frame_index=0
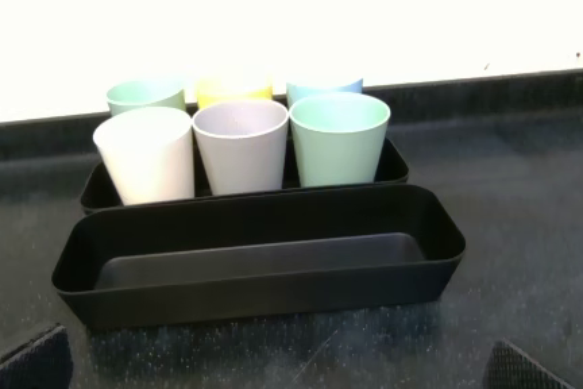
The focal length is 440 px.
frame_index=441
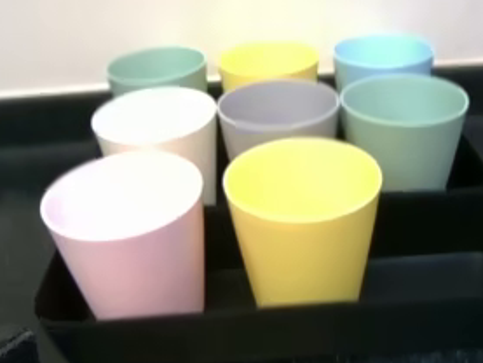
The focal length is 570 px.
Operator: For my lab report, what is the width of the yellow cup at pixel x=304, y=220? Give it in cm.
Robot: 7
